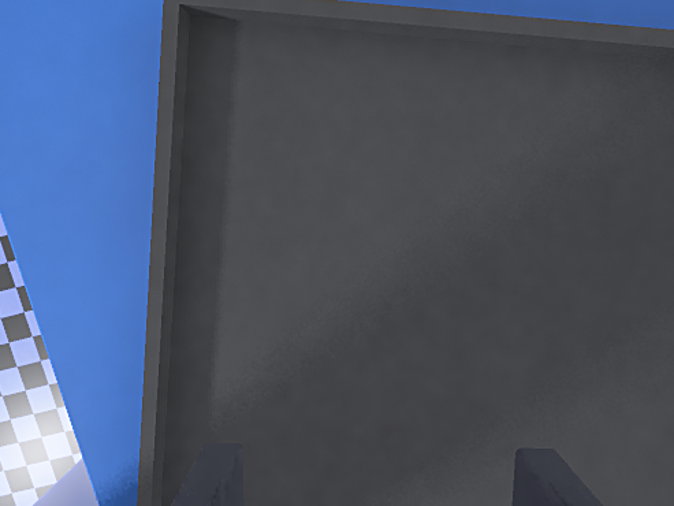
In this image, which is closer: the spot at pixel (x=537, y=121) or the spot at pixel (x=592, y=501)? spot at pixel (x=592, y=501)
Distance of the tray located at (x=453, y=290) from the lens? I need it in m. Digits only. 0.244
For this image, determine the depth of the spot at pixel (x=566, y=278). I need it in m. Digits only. 0.242
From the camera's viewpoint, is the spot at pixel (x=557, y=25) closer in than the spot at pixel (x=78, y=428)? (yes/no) Yes.
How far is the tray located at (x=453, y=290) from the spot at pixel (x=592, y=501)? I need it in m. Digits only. 0.152
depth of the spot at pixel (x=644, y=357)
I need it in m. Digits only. 0.244
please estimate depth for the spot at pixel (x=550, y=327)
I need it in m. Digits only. 0.244
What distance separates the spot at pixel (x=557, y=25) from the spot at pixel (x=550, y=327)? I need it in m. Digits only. 0.125
